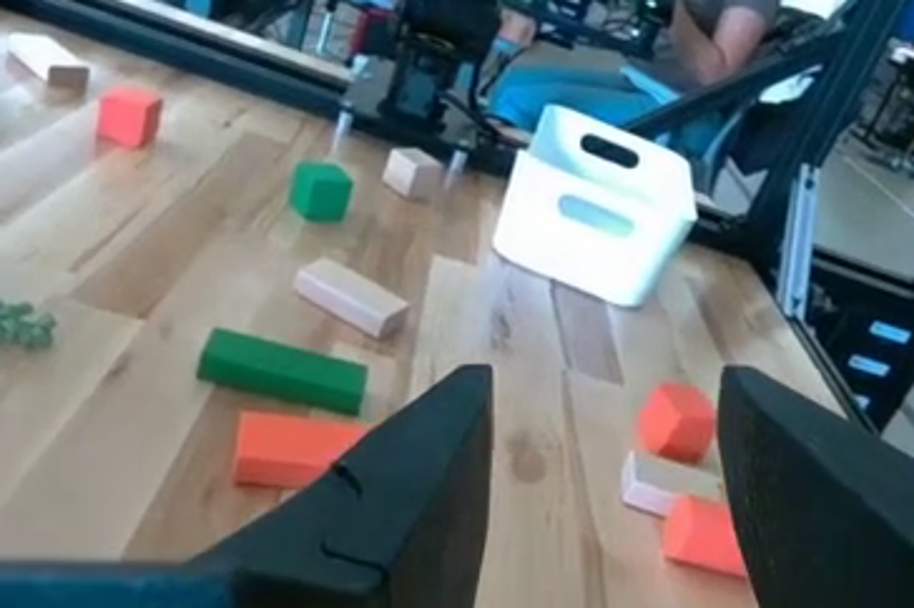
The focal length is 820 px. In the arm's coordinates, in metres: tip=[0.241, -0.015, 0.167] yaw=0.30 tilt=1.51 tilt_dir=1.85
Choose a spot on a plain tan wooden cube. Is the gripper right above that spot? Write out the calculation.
Plain tan wooden cube: at (330, 285)
Spot straight below the gripper: below the picture
Error right in the picture ~ -0.079 m
Error up in the picture ~ 0.324 m
Picture right, in the arm's axes = (cos(yaw), sin(yaw)) = (cos(0.30), sin(0.30)) = (0.955, 0.296)
Picture up, in the arm's axes = (-sin(yaw), cos(yaw)) = (-0.296, 0.955)
Move = error right * picture right + error up * picture up = -0.079 * (0.955, 0.296) + 0.324 * (-0.296, 0.955) = (-0.171, 0.286) m
New position = tip + move = (0.241, -0.015) + (-0.171, 0.286) = (0.070, 0.271) m
Length of the move = sqrt((-0.171)**2 + 0.286**2) = 0.333 m
Lined up (within 0.02 m)? 0.333 >= 0.02, so no
